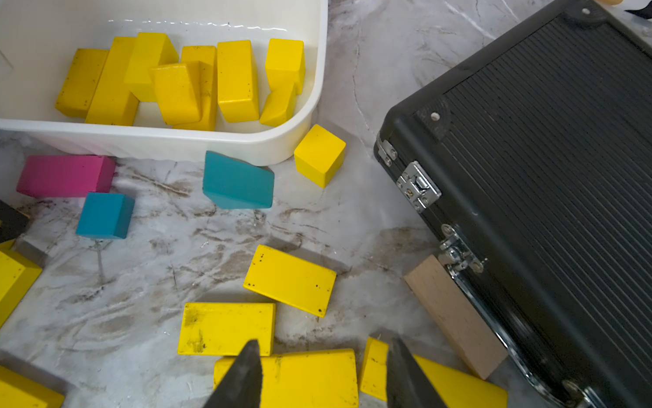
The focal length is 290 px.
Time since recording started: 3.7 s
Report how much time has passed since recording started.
3.7 s

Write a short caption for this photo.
Colorful blocks beside a black case

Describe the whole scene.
Colored blocks, most of them yellow, are scattered on a marbled gray surface, with more yellow ones inside a white container at the top left. A black ridged case with silver metal latches lies on the right. Two dark gripper fingers reach in from the bottom edge.

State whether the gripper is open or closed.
Open

If I'm looking through this camera, how far away is the teal block near [238, 179]?
8.6in.

